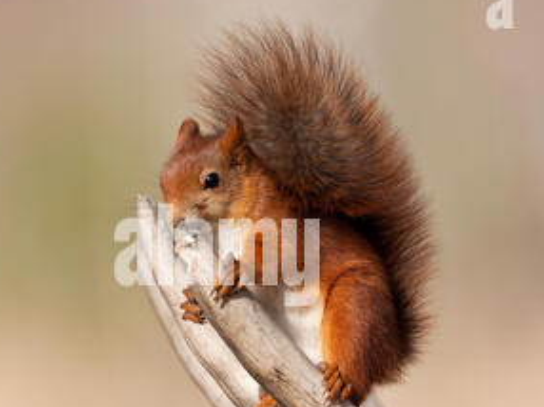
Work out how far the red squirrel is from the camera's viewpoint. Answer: ~66.3 centimeters
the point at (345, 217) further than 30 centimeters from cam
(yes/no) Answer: Yes
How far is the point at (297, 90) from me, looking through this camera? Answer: ~66.1 centimeters
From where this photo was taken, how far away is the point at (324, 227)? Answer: ~67.8 centimeters
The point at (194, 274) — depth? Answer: ~62.0 centimeters
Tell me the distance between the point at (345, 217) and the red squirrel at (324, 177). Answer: ~4.0 centimeters
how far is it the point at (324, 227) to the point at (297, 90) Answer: ~7.7 centimeters
